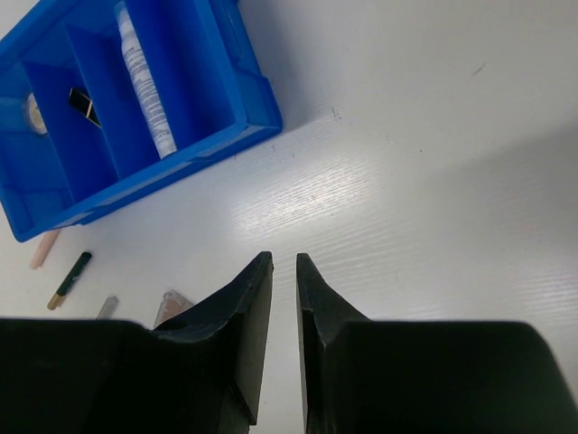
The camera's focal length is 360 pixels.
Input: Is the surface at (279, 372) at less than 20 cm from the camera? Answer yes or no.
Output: no
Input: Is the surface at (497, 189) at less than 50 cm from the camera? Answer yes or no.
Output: yes
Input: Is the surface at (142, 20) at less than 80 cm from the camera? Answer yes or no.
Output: yes
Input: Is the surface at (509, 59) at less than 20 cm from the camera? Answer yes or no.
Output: no
